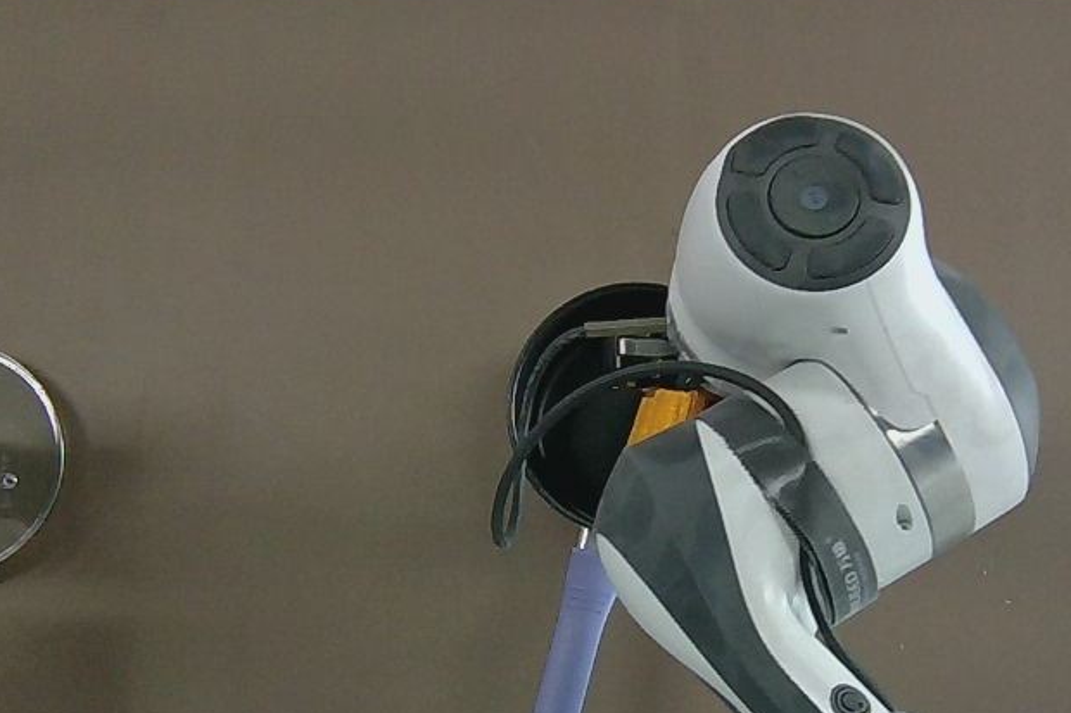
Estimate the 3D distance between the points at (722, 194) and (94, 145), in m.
0.66
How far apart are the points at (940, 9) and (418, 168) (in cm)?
41.0
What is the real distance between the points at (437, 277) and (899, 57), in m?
0.38
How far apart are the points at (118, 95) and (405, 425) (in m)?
0.33
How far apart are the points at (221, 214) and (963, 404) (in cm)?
64.7
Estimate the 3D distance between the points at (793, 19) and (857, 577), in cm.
58.9
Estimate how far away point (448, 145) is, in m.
0.89
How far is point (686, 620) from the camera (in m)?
0.43
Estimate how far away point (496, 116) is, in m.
0.89
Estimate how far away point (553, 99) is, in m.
0.89
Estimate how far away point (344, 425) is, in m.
0.86
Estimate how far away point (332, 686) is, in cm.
84.4
